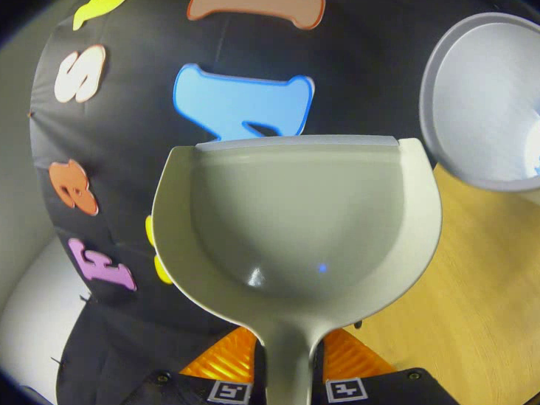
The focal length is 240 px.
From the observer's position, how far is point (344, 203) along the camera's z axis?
0.144 m

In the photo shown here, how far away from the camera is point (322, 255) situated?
14.1cm

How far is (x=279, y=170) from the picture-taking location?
0.154 meters

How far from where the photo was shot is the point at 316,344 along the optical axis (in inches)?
3.80

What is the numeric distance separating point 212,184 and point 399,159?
131 mm

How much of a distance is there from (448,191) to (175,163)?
12.39 inches

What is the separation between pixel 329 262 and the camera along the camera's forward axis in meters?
0.139

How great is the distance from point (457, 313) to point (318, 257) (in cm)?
21.2

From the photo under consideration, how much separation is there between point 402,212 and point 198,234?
5.49 inches

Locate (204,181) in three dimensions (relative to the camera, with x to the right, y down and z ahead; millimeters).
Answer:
(-47, -17, 165)

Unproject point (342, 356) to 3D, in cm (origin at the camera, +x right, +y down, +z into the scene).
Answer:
(3.3, 8.1, 8.4)

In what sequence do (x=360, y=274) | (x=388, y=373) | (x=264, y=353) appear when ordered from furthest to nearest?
(x=360, y=274) → (x=264, y=353) → (x=388, y=373)

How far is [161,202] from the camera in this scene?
0.150 meters

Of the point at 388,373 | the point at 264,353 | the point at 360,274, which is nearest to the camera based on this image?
the point at 388,373

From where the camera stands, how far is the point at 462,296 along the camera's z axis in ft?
0.584

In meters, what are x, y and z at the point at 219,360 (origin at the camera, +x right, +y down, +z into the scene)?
(-0.025, 0.082, 0.084)

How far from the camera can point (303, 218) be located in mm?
148

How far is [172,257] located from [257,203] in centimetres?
6.7

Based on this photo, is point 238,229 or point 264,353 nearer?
point 264,353

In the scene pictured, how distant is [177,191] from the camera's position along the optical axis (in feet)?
0.528

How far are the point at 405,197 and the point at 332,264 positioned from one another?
0.229 ft

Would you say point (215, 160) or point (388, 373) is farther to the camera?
point (215, 160)
